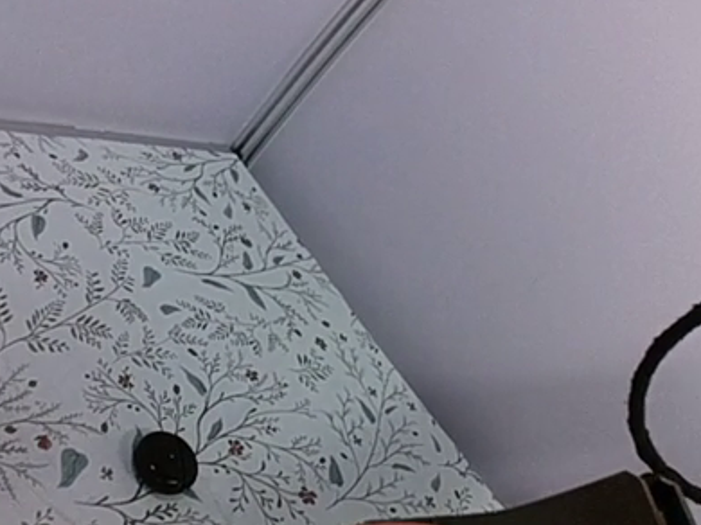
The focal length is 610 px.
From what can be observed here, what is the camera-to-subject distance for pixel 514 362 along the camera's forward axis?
0.724 meters

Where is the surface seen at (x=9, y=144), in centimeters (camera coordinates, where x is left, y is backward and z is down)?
(34.0, -54.1, -11.7)

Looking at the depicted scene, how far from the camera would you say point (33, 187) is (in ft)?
1.727

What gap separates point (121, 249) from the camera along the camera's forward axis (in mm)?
559

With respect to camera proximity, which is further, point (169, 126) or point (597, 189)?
point (169, 126)

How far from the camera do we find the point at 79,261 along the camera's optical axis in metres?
0.511

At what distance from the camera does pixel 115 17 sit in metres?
0.572

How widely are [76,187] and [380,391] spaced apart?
39.6 centimetres

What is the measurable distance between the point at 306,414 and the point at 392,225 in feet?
1.034

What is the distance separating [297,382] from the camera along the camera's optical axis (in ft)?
1.974

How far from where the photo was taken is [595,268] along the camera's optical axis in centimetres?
66.9

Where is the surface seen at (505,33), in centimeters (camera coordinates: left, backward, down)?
(-19.1, -71.0, -28.6)

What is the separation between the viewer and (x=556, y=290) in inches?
27.31

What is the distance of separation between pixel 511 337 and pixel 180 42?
1.729 ft

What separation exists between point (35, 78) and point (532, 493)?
0.751 meters

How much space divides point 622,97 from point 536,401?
37.8 cm

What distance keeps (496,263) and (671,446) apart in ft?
1.010

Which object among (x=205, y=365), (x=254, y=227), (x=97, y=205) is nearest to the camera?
(x=205, y=365)

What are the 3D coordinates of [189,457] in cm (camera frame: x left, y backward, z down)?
(12.0, -42.7, 14.3)

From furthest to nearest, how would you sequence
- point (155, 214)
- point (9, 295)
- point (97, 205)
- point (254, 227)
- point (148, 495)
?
point (254, 227) → point (155, 214) → point (97, 205) → point (9, 295) → point (148, 495)

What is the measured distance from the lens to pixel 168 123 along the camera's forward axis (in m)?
0.766

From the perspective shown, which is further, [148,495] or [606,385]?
[606,385]
